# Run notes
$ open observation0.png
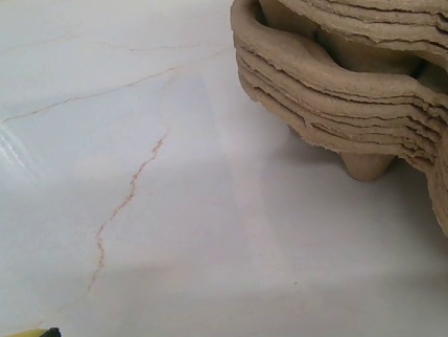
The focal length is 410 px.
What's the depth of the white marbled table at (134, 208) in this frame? Approximately 206 mm
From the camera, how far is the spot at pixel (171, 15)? Approximately 339 mm
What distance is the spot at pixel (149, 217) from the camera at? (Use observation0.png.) Approximately 201 mm
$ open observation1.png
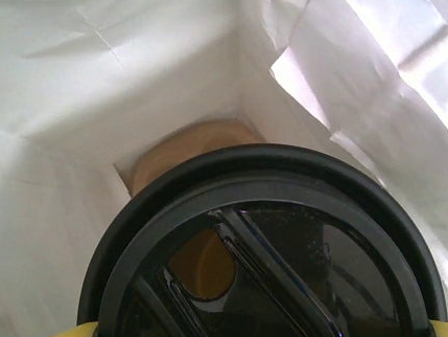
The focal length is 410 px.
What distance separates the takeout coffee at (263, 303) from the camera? Approximately 84 mm
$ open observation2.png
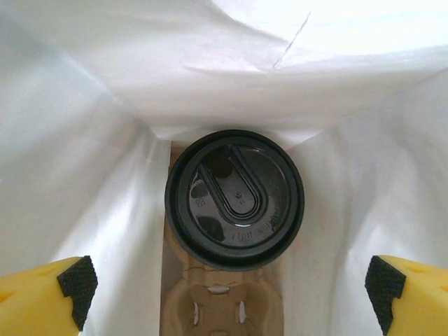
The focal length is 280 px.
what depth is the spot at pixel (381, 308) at Approximately 86 mm
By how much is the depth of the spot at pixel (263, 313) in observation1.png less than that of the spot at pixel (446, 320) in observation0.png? 56 mm
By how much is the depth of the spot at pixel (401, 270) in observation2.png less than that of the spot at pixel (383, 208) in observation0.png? 101 mm
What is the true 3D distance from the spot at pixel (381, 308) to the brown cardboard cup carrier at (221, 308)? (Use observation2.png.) Approximately 220 mm
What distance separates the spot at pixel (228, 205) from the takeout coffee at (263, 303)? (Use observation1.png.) Approximately 22 mm
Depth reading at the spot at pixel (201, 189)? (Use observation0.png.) Approximately 206 mm
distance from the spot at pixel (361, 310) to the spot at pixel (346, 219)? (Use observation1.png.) Approximately 19 mm
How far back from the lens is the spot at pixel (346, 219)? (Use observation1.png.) Approximately 82 mm
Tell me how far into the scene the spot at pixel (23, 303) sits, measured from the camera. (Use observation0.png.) Approximately 181 mm
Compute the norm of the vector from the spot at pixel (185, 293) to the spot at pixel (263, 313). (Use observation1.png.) Approximately 17 mm
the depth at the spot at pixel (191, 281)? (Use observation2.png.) Approximately 267 mm
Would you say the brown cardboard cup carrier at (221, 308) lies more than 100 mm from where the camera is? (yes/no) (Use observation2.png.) Yes
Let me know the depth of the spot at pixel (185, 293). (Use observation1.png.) Approximately 84 mm
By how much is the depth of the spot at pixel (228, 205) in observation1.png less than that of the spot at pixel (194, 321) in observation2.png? 189 mm
